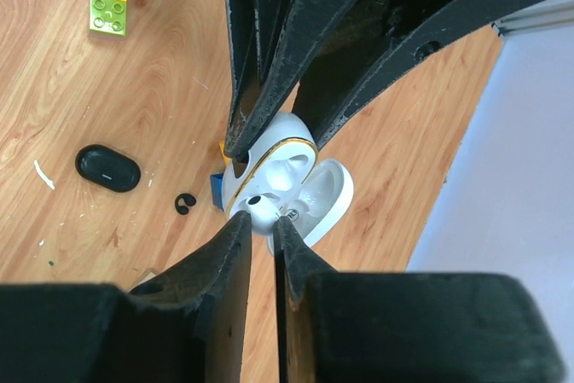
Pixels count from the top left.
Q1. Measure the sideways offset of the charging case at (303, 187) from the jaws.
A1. 1.7 cm to the right.

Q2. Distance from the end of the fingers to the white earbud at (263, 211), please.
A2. 0.4 cm.

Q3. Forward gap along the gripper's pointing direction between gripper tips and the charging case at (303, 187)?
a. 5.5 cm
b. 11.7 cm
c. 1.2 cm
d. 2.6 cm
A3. c. 1.2 cm

